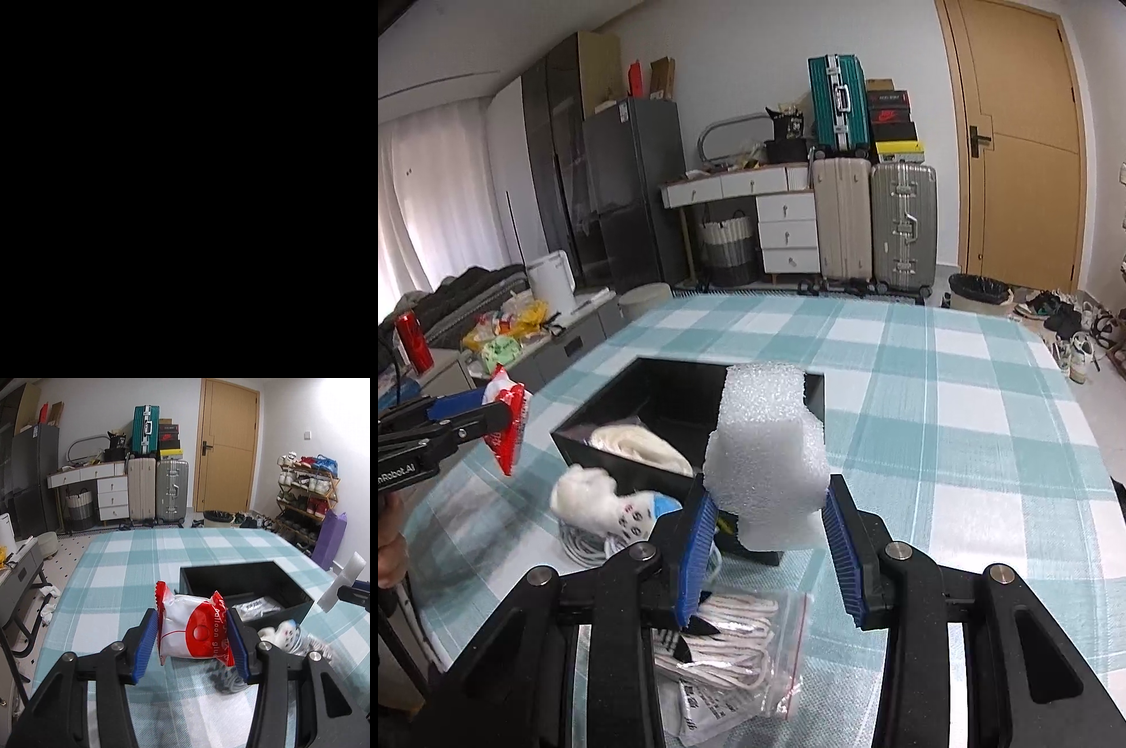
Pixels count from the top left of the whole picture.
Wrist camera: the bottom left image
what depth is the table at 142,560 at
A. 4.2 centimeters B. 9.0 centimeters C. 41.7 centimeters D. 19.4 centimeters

C. 41.7 centimeters

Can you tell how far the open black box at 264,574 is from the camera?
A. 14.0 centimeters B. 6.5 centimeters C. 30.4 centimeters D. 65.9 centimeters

C. 30.4 centimeters

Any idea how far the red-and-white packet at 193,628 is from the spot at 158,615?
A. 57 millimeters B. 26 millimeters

B. 26 millimeters

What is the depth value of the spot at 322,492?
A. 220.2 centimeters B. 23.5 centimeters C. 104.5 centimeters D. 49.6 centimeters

C. 104.5 centimeters

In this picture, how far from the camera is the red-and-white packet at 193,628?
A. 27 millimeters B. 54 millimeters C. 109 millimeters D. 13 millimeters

C. 109 millimeters

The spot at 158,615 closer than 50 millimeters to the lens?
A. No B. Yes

A. No

